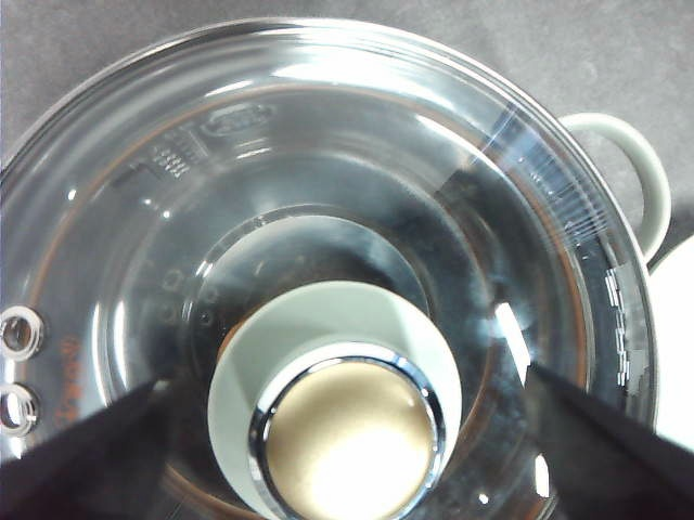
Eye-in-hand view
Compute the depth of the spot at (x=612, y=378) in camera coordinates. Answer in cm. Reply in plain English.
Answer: The depth is 18.8 cm.
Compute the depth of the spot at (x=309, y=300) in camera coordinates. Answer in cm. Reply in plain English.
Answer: The depth is 12.8 cm.
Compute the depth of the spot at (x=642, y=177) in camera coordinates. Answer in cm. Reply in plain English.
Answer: The depth is 20.7 cm.
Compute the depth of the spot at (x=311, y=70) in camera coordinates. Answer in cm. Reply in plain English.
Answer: The depth is 16.5 cm.
